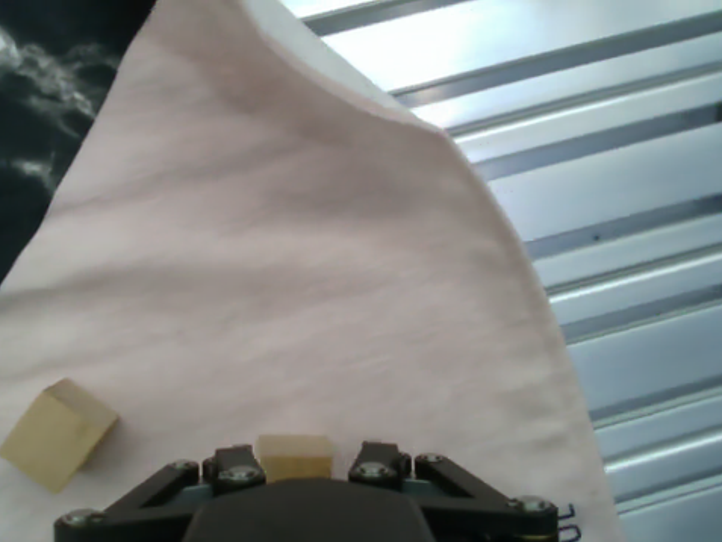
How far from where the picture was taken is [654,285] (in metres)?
0.318

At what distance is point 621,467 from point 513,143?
0.153 meters

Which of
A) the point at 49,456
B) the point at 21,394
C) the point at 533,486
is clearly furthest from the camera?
the point at 533,486

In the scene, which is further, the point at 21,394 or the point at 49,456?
the point at 21,394

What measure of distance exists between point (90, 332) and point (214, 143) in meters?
0.097

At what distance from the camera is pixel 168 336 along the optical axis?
29.1cm

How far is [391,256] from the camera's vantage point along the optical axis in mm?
300

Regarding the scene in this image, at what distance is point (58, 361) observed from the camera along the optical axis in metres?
0.286

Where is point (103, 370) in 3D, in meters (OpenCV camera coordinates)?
(-0.110, 0.043, 0.288)

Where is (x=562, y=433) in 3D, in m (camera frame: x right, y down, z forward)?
(0.088, 0.071, 0.307)

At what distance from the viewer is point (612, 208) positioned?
315mm

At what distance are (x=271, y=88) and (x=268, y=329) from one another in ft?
0.342

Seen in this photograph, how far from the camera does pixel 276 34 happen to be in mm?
292

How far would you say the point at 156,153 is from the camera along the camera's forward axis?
0.949ft

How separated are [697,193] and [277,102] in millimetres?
192

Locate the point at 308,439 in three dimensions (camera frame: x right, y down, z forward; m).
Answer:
(-0.023, 0.072, 0.290)

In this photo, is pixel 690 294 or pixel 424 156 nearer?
pixel 424 156

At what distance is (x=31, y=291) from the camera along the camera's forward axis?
0.284 metres

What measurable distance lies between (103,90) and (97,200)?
0.156ft

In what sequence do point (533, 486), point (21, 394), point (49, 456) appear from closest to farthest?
point (49, 456) < point (21, 394) < point (533, 486)

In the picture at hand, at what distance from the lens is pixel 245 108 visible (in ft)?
0.961

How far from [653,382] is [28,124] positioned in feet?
0.974
